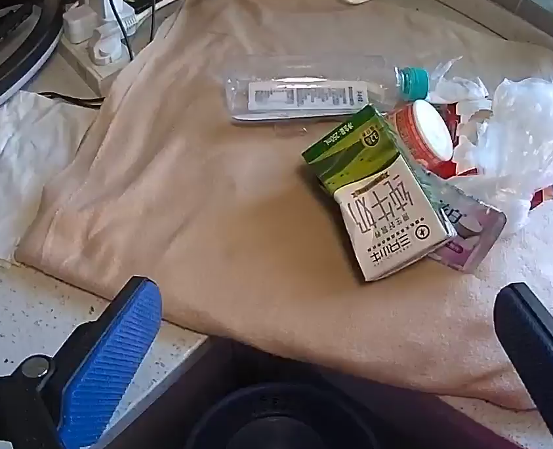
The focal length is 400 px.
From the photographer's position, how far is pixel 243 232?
0.300 metres

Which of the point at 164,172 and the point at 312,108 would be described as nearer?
the point at 164,172

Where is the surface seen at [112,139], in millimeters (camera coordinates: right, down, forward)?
(-147, -71, 334)

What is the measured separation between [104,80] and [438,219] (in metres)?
0.330

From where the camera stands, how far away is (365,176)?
266 mm

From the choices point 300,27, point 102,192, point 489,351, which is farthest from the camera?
point 300,27

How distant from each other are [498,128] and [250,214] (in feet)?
0.669

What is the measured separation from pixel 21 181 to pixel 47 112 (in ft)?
0.281

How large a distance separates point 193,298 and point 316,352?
89mm

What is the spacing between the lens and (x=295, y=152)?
34.8cm

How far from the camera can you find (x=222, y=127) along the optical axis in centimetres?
35.4

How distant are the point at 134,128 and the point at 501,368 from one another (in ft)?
1.176

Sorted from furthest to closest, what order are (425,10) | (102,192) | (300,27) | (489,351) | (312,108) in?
(425,10)
(300,27)
(312,108)
(102,192)
(489,351)

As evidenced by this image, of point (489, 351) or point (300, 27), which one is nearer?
point (489, 351)

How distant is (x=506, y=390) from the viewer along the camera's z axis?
0.789ft

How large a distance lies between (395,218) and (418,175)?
0.032m

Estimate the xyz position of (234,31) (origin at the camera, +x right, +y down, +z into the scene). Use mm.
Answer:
(-54, -224, 435)

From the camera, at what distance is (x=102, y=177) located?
1.021 ft

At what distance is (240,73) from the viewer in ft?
1.302

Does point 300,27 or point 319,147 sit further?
point 300,27

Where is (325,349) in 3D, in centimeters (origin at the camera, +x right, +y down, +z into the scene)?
(3.1, 8.4, 26.2)

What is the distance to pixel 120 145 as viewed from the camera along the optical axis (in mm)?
333

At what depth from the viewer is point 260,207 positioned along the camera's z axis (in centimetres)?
31.3
